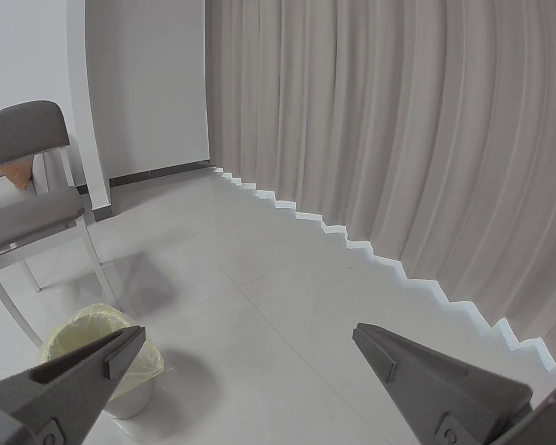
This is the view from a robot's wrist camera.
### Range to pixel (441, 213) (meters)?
Depth: 0.823 m.

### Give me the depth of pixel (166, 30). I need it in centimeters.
About 153.6 cm.

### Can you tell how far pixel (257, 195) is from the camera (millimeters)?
About 1775 mm.

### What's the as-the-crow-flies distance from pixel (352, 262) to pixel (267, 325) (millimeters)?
Just about 551 mm.

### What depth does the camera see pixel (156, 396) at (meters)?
0.480 m from the camera.

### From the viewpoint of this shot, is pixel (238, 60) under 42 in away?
no

